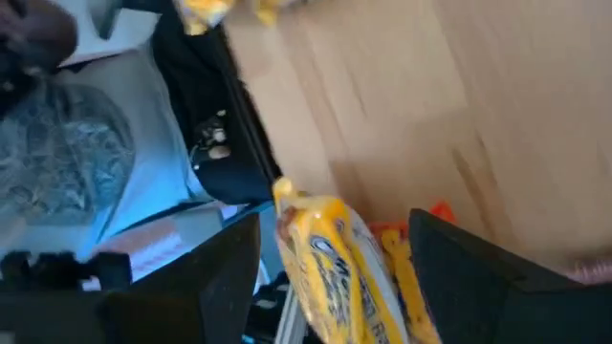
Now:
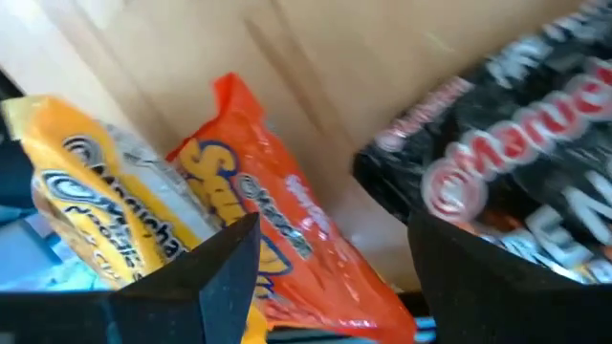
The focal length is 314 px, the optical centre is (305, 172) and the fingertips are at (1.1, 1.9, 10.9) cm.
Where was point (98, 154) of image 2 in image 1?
[343, 229]
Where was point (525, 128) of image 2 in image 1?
out of view
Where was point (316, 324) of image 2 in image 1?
out of view
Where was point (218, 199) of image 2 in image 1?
[402, 275]
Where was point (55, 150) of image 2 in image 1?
[330, 227]
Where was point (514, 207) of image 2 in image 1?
out of view
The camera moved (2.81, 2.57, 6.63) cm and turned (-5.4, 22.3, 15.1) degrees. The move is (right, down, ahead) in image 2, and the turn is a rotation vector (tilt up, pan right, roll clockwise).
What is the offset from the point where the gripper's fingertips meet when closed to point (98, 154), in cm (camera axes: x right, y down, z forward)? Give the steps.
Match in image 1: (343, 229)
Lens distortion: small
Corrected for the turn = (343, 229) rotated by (5.4, -22.3, -15.1) degrees = (230, 204)
Shift in x = 230 - 98 = 132 px
Pixels from centre = 230 - 305 = -75 px
Depth = (focal length × move right - pixels from centre × move ahead) / shift = (314 × 2.81 - (-75) × 6.63) / 132 = (882.34 - (-497.25)) / 132 = 1379.59 / 132 = 10.5 cm
Right of the camera = (x - centre x) × depth / focal length = (98 - 305) × 10.5 / 314 = -6.9 cm
Down from the camera = (y - centre y) × depth / focal length = (154 - 172) × 10.5 / 314 = -0.6 cm
Offset = (right, down, depth) - fingertips = (-6.9, -0.6, 10.5) - (1.1, 1.9, 10.9) = (-8.0, -2.5, -0.4) cm
Between the fingers? no
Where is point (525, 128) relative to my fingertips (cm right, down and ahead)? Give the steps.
Match in image 1: out of view, so can't triangulate
Depth ≈ 9.9 cm
Right of the camera = (x - centre x) × depth / focal length = (525 - 305) × 9.9 / 314 = 6.9 cm
Down from the camera = (y - centre y) × depth / focal length = (128 - 172) × 9.9 / 314 = -1.4 cm
Offset = (right, down, depth) - fingertips = (6.9, -1.4, 9.9) - (1.1, 1.9, 10.9) = (5.8, -3.3, -1.0) cm
Between the fingers? no
